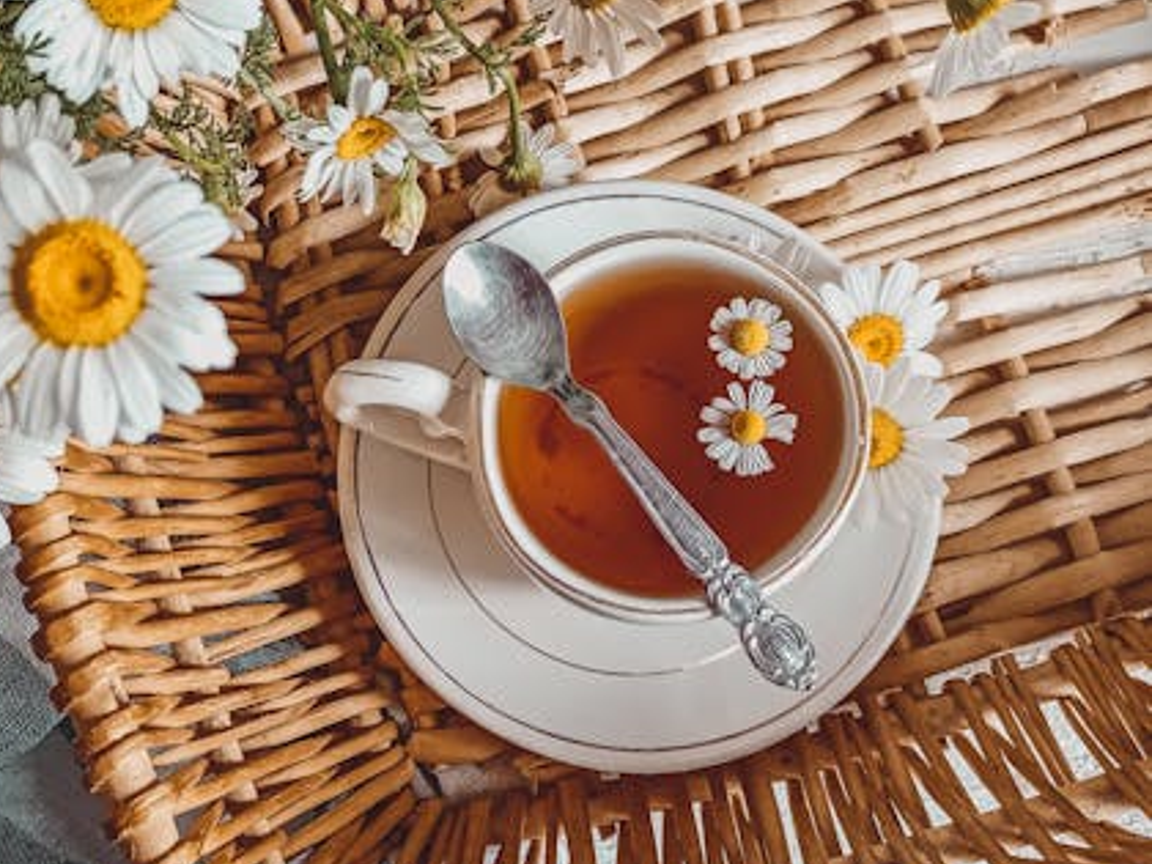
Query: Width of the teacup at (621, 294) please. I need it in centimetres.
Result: 8.6 cm
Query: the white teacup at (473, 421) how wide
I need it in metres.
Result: 0.081 m
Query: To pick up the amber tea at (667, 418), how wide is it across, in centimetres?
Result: 8.1 cm
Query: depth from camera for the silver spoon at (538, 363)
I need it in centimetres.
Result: 63.3 cm
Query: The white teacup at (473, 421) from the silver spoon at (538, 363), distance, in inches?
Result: 0.8 in
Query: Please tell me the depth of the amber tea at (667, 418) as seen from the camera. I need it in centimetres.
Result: 66.4 cm
